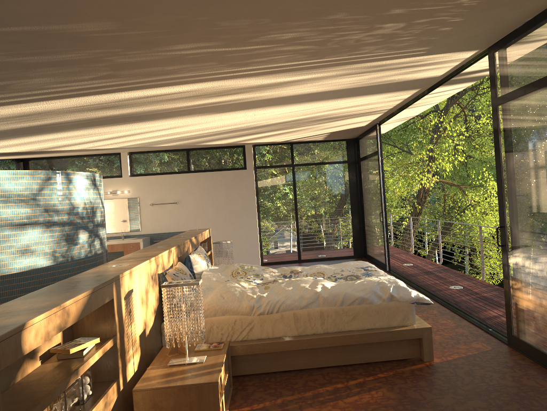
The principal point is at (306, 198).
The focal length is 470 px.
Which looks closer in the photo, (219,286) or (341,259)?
(219,286)

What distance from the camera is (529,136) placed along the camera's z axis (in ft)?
11.2

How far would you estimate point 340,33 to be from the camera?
264 cm

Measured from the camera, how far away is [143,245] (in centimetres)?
891

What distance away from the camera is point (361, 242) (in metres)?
9.84

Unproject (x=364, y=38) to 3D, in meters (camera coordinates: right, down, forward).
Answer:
(0.35, -0.96, 2.83)

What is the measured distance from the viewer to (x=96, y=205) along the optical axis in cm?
468

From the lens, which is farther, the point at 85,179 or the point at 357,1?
the point at 85,179

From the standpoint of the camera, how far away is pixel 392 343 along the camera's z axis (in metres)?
3.76

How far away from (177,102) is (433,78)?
2.71 meters

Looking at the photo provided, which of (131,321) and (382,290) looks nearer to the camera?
(131,321)

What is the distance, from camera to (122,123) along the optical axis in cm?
363

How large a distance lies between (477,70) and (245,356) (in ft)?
12.1

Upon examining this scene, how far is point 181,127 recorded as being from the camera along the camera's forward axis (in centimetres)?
433

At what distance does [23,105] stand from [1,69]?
62 centimetres

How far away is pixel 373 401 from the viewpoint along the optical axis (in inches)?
121

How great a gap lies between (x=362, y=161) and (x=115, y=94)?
6.88 metres

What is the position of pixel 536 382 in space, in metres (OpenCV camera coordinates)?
(1.55, 1.24, 3.18)

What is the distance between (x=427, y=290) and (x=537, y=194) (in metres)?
3.13

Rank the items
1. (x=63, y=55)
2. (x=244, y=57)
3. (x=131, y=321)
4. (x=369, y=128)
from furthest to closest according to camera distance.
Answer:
(x=369, y=128)
(x=131, y=321)
(x=244, y=57)
(x=63, y=55)

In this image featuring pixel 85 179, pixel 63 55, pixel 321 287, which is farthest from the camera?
pixel 85 179

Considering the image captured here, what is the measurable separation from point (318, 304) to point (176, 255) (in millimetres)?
1523

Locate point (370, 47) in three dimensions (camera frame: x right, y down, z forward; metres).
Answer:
(0.42, -0.98, 3.07)
